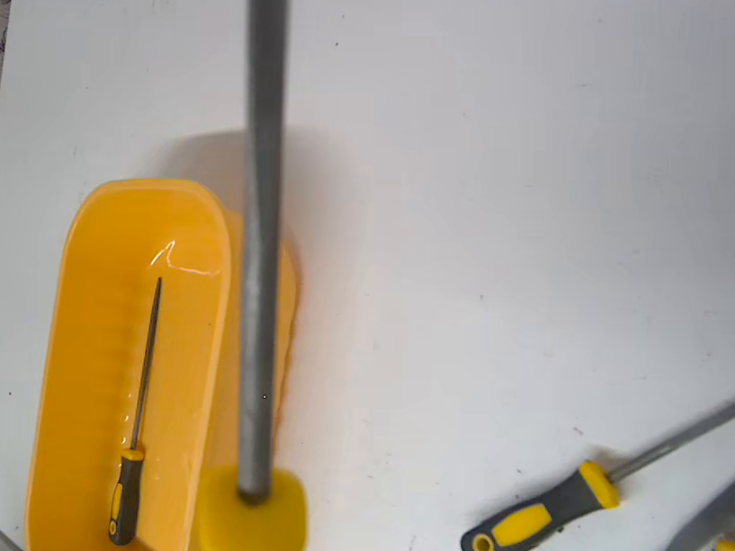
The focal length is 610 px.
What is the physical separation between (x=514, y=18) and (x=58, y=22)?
0.443 meters

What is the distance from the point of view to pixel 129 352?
40.3cm

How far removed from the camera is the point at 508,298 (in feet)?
0.895

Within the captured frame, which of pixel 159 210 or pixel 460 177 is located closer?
pixel 460 177

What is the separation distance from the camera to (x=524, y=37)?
0.290 metres

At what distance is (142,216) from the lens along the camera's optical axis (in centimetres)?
38.4

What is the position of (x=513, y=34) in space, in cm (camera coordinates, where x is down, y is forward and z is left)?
(-9.5, 29.3, -5.8)

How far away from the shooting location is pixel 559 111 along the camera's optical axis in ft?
0.908

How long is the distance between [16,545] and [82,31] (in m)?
0.429

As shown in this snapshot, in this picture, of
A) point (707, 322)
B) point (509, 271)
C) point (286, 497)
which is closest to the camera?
point (286, 497)

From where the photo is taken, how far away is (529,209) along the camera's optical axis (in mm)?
275

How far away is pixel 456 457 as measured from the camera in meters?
0.272

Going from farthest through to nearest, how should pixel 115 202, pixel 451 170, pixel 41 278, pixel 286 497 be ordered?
pixel 41 278
pixel 115 202
pixel 451 170
pixel 286 497

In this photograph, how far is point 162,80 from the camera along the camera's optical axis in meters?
0.434

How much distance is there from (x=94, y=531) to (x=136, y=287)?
0.529 feet

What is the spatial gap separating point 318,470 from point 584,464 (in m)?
0.128

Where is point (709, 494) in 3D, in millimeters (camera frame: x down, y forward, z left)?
(70, 226, -110)

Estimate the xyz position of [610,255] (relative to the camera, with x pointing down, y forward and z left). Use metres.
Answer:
(-0.005, 0.256, -0.087)

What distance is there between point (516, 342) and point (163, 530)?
0.817ft

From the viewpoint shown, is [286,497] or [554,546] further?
[554,546]

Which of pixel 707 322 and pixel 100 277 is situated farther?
pixel 100 277

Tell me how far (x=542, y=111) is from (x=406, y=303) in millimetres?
93

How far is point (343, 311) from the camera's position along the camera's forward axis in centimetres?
31.6
